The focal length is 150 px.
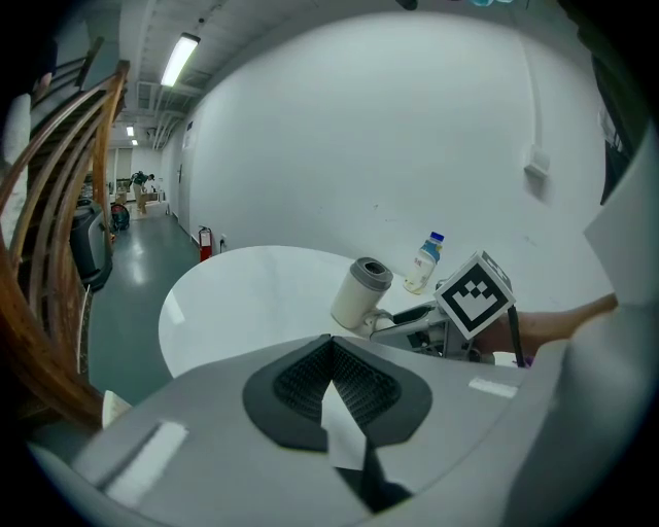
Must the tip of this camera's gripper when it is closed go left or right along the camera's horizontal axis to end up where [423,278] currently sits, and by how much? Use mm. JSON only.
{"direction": "right", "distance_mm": 287}

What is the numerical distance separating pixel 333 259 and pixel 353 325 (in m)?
0.322

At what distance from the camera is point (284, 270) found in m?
0.418

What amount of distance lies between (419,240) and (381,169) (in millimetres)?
310

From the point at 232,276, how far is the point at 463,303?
41.4 centimetres

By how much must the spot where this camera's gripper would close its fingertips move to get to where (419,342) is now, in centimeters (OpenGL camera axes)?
(11.0, -5.3, -6.3)

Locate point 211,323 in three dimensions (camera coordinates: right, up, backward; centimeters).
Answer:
(-18.9, -10.1, -20.4)

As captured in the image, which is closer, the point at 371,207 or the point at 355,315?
the point at 355,315

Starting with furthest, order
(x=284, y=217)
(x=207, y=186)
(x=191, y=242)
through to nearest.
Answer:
(x=191, y=242) > (x=207, y=186) > (x=284, y=217)

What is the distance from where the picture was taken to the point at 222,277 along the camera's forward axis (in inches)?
12.39

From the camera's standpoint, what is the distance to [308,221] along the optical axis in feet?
2.508

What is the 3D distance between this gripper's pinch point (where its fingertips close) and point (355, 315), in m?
0.161

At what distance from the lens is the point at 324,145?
2.047 ft

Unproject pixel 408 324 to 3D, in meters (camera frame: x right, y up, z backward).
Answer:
(0.107, -0.087, -0.190)

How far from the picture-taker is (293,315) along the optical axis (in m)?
0.280

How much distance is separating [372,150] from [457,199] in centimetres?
36.9

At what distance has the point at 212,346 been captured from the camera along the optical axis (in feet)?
0.567

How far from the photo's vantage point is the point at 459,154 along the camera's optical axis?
38.1 centimetres

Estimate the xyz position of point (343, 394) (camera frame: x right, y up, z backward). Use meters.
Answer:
(0.009, -0.091, -0.085)

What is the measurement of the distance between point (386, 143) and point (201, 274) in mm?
736

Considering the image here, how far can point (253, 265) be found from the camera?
39.9cm

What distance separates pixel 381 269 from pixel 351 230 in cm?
42.9

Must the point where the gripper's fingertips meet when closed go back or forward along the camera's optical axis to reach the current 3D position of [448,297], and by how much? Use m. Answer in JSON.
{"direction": "forward", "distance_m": 0.026}

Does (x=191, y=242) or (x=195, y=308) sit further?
(x=191, y=242)

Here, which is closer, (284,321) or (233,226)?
(284,321)

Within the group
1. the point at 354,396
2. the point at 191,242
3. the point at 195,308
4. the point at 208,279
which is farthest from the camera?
the point at 191,242

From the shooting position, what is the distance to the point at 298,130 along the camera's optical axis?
67.1 centimetres
